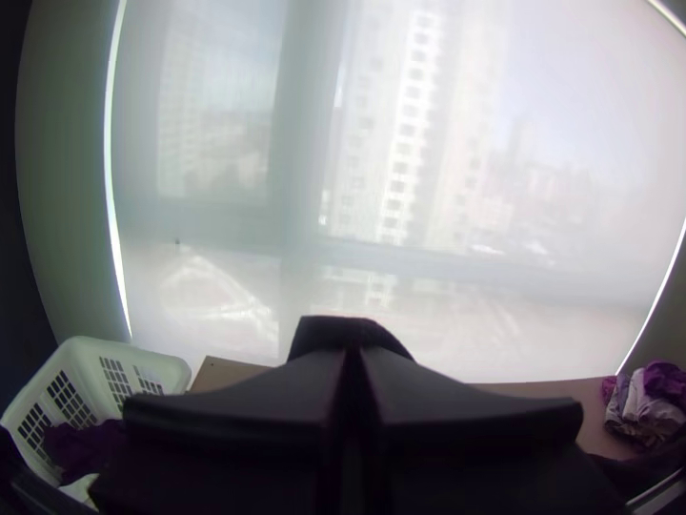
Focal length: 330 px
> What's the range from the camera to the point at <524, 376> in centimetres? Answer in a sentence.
The photo places the point at <524, 376> at a depth of 95.9 cm.
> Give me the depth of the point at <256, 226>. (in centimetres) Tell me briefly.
The point at <256, 226> is at a depth of 78.3 cm.
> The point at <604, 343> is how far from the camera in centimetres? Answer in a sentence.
As far as I can tell, the point at <604, 343> is 89.7 cm from the camera.
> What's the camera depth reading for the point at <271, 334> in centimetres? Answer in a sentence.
The camera is separated from the point at <271, 334> by 90.1 cm.
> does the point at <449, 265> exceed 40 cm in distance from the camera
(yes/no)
Yes
